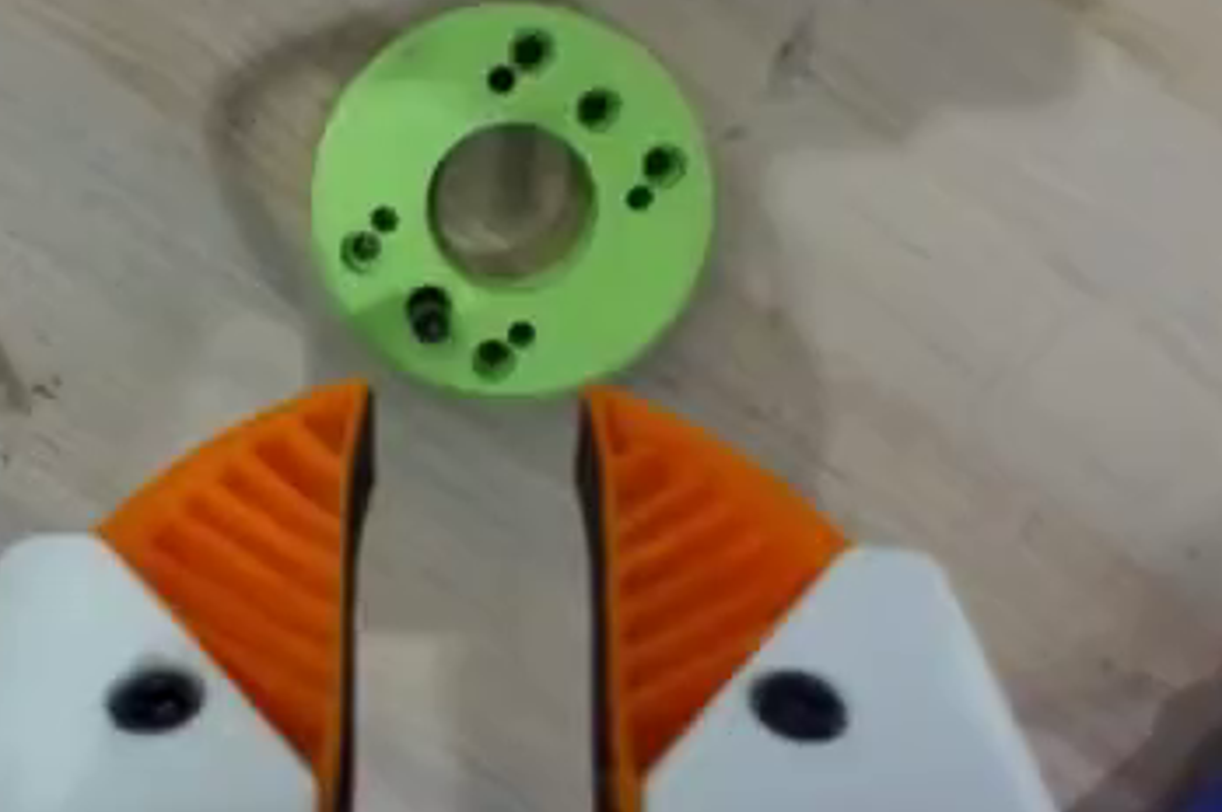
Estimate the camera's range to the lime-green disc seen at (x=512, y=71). It's about 27.3 centimeters away.
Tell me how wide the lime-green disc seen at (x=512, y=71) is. Probably around 8.7 centimeters.
